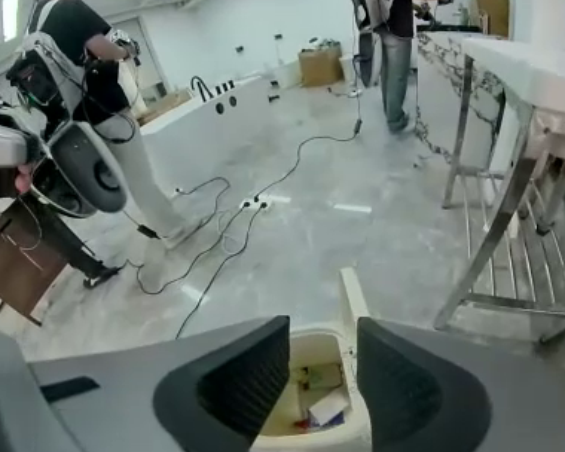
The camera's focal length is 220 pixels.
The surface at (161, 51) appears at a camera distance of thirteen feet.
For the surface at (333, 202) versus the surface at (278, 159), the deeper object is the surface at (278, 159).
Between the surface at (165, 339) and the surface at (299, 336), the more distant from the lens is the surface at (165, 339).
Of the two, the surface at (409, 156) and the surface at (431, 188), the one nearest the camera is the surface at (431, 188).
The distance separating the surface at (278, 159) and the surface at (161, 51) is roughly sixteen feet.
